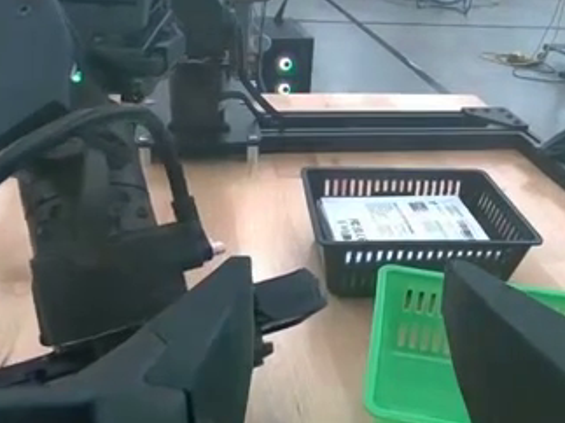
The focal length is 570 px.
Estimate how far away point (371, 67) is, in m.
3.745
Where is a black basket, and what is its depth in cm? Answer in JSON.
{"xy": [354, 259], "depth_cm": 37.4}
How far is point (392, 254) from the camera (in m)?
0.373
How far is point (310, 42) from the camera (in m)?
2.518
